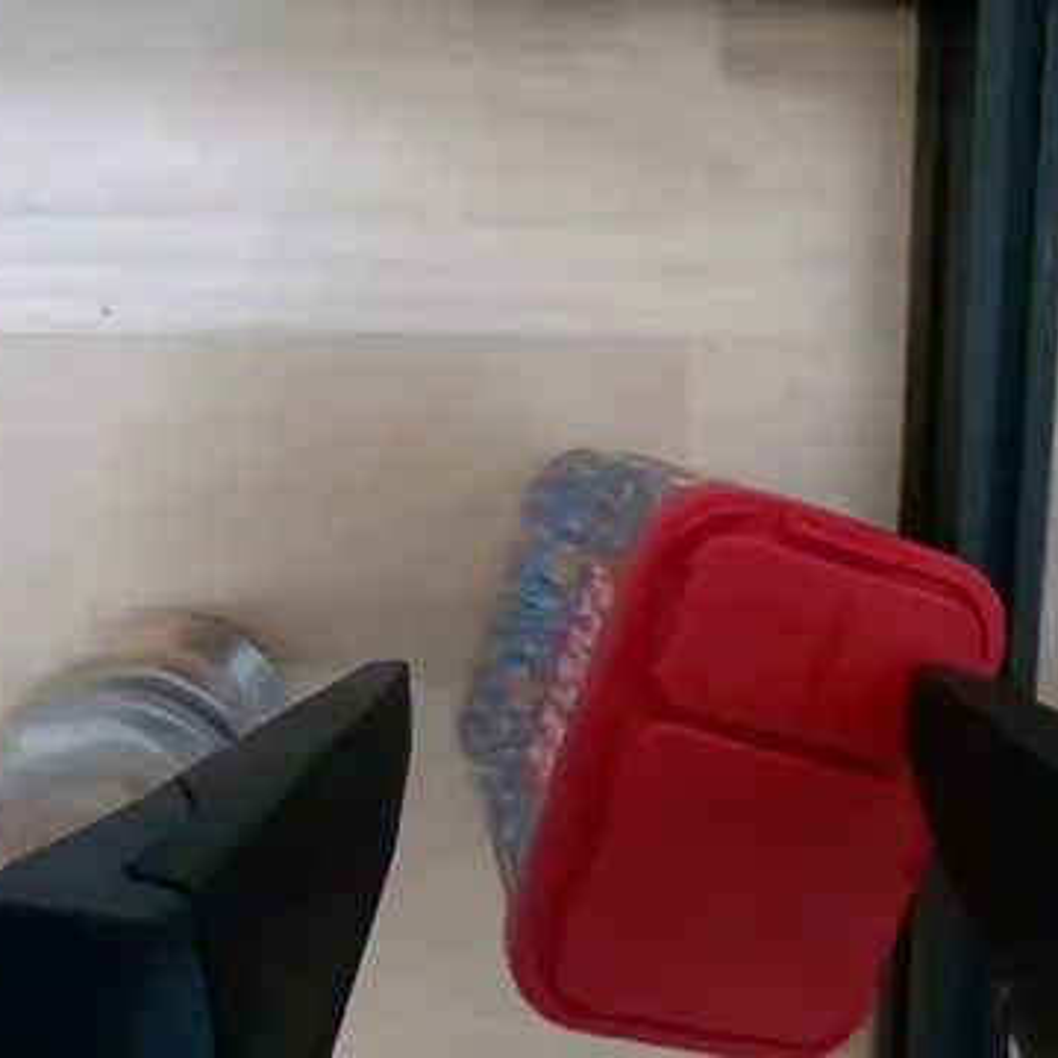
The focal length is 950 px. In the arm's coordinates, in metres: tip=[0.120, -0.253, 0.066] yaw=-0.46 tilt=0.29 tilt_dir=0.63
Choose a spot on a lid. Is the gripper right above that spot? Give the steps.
Lid: pixel (727, 856)
Going straight down, the gripper lands at: (662, 695)
Error right in the picture ≈ 0.007 m
Error up in the picture ≈ -0.018 m
Picture right, in the arm's axes = (cos(yaw), sin(yaw)) = (cos(-0.46), sin(-0.46)) = (0.896, -0.444)
Picture up, in the arm's axes = (-sin(yaw), cos(yaw)) = (0.444, 0.896)
Move = error right × picture right + error up × picture up = 0.007 × (0.896, -0.444) + (-0.018) × (0.444, 0.896) = (-0.002, -0.019) m
Goal = tip + move = (0.120, -0.253) + (-0.002, -0.019) = (0.118, -0.272) m
Length of the move = √((-0.002)² + (-0.019)²) = 0.019 m
Lined up (within 0.02 m)? 0.019 < 0.02, so yes
